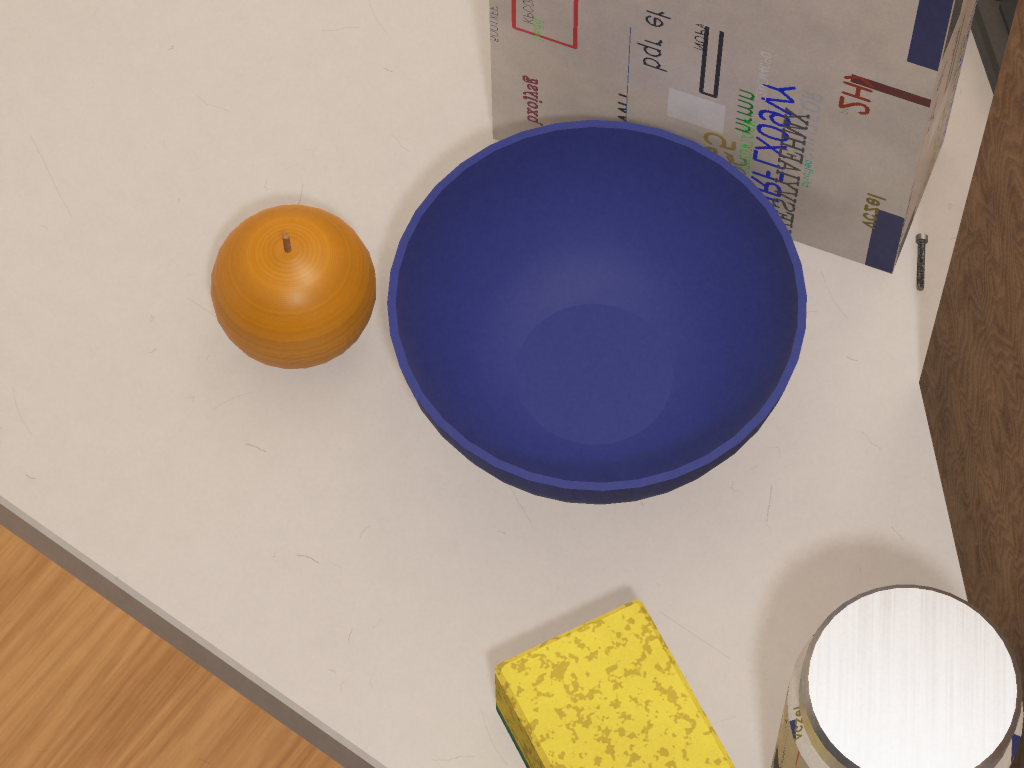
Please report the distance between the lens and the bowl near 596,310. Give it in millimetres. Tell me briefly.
It's about 1085 mm away.
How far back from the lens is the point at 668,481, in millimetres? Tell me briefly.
It's 994 mm away.
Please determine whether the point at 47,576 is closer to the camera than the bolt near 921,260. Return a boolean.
false
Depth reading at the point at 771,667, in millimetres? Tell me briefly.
Estimated at 1027 mm.
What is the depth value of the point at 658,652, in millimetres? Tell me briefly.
I'd estimate 988 mm.
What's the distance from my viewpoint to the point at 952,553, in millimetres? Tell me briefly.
Estimated at 1045 mm.
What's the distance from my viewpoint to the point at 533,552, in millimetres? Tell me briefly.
I'd say 1047 mm.
